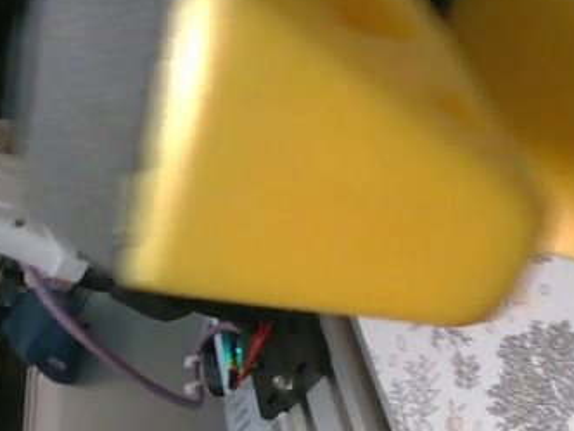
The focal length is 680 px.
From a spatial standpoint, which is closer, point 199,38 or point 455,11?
point 199,38

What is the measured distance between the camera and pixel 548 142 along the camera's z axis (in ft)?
0.33

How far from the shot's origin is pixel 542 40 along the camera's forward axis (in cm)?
10.2

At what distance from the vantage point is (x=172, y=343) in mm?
638

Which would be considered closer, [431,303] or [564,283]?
[431,303]

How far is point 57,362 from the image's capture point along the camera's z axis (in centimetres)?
79.8

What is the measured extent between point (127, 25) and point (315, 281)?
0.03 m

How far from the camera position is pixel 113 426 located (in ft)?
2.26

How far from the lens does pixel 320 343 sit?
1.440 feet

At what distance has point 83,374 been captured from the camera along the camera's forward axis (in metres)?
0.81

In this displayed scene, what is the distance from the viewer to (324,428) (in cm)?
41.5

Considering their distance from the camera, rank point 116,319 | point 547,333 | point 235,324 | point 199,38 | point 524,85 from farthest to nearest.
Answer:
point 116,319, point 235,324, point 547,333, point 524,85, point 199,38

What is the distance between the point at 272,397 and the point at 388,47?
1.380 feet

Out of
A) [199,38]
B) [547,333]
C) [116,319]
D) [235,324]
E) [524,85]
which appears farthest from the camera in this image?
[116,319]

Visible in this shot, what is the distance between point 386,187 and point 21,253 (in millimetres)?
386

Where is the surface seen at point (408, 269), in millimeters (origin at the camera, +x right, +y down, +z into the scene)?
(12, 5, 63)

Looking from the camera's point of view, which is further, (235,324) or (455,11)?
(235,324)

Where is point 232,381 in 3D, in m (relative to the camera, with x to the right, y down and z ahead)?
(-0.041, 0.125, 0.503)

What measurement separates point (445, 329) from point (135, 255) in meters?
0.31

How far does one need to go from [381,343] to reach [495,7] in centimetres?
31.0

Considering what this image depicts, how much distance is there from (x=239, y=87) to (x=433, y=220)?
2.1 cm

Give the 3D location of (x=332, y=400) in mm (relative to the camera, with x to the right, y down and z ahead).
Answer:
(29, 116, 417)

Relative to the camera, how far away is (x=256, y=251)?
0.215 ft
